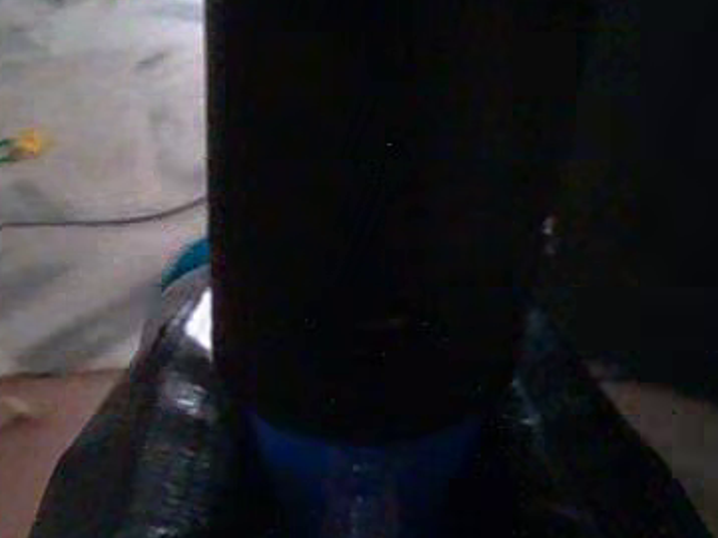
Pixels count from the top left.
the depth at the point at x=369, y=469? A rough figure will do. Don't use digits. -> Sixty-five millimetres.
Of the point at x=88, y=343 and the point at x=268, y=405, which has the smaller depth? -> The point at x=268, y=405.
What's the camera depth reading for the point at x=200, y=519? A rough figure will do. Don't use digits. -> Fifty-seven millimetres.
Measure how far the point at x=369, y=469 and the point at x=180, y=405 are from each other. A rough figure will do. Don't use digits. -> Sixteen millimetres.
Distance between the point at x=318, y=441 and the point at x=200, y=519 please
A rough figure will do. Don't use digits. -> Eleven millimetres.
